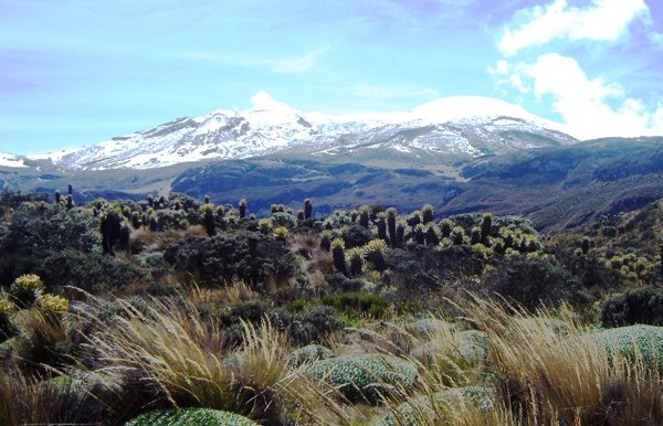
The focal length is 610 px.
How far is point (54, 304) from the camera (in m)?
6.682
